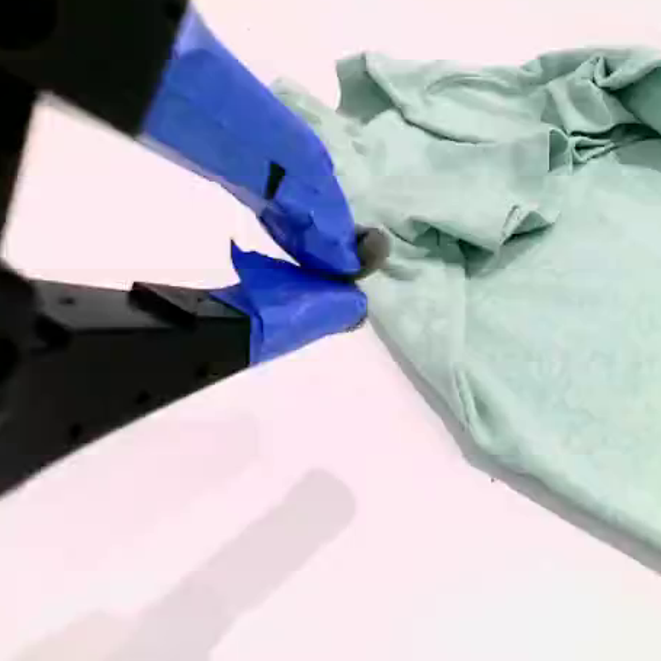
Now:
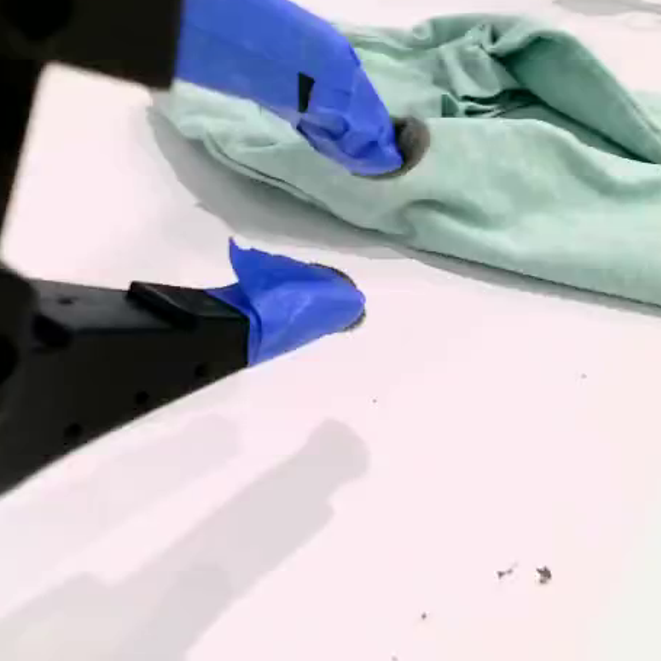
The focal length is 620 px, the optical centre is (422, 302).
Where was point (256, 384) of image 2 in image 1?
[364, 443]
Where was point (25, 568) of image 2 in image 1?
[122, 639]
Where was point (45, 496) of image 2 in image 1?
[148, 556]
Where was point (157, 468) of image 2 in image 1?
[260, 533]
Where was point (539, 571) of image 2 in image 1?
out of view
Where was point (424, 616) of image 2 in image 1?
out of view
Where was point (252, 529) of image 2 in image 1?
[356, 618]
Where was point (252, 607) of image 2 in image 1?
out of view
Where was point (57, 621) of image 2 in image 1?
out of view
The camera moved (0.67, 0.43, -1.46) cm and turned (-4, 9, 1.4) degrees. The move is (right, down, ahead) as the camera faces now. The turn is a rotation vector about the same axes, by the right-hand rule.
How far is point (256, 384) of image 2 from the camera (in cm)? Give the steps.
In image 1: (364, 443)
Lens distortion: too large to triangulate
Depth by eye ≈ 17.1 cm
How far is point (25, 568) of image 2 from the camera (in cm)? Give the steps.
In image 1: (122, 639)
Lens distortion: too large to triangulate
Depth by eye ≈ 13.3 cm
